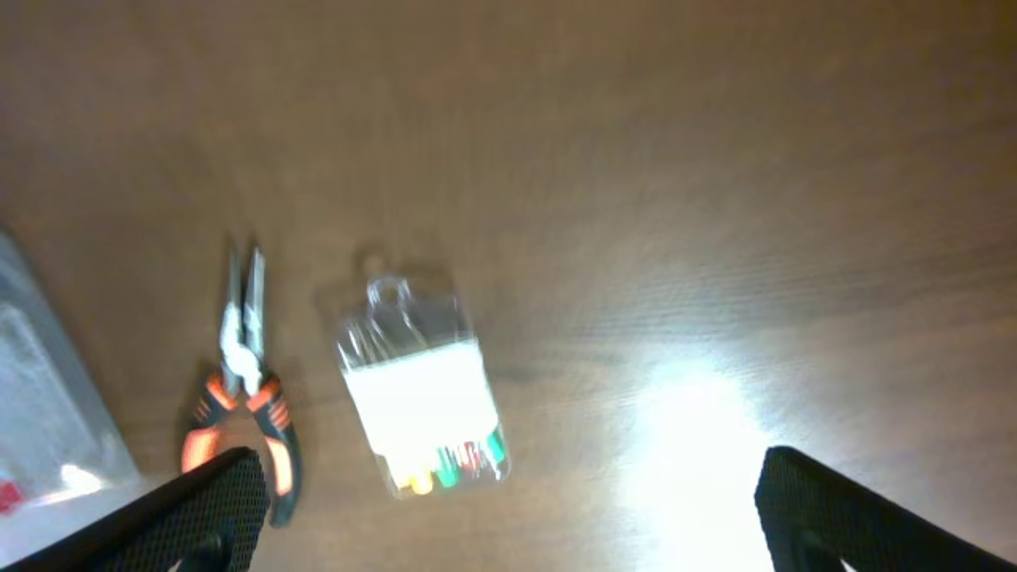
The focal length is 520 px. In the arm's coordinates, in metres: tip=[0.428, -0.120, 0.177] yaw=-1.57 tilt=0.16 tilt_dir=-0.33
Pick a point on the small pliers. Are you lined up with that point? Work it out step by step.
Small pliers: at (242, 334)
Going straight down, the gripper lands at: (487, 254)
Gap right in the image ≈ -0.130 m
Gap up in the image ≈ -0.041 m
Image right, in the arm's axes = (cos(yaw), sin(yaw)) = (cos(-1.57), sin(-1.57)) = (0.001, -1.000)
Image up, in the arm's axes = (-sin(yaw), cos(yaw)) = (1.000, 0.001)
Move = gap right × image right + gap up × image up = -0.130 × (0.001, -1.000) + (-0.041) × (1.000, 0.001) = (-0.041, 0.130) m
New position = tip + move = (0.428, -0.120) + (-0.041, 0.130) = (0.387, 0.010) m
Distance to move = √((-0.041)² + 0.130²) = 0.136 m
Lined up (within 0.02 m)? 0.136 ≥ 0.02, so no
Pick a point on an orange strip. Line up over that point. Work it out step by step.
Orange strip: at (280, 455)
Going straight down, the gripper lands at: (487, 254)
Gap right in the image ≈ -0.115 m
Gap up in the image ≈ -0.111 m
Image right, in the arm's axes = (cos(yaw), sin(yaw)) = (cos(-1.57), sin(-1.57)) = (0.001, -1.000)
Image up, in the arm's axes = (-sin(yaw), cos(yaw)) = (1.000, 0.001)
Move = gap right × image right + gap up × image up = -0.115 × (0.001, -1.000) + (-0.111) × (1.000, 0.001) = (-0.111, 0.115) m
New position = tip + move = (0.428, -0.120) + (-0.111, 0.115) = (0.317, -0.005) m
Distance to move = √((-0.111)² + 0.115²) = 0.160 m
Lined up before moving (within 0.02 m)? 0.160 ≥ 0.02, so no
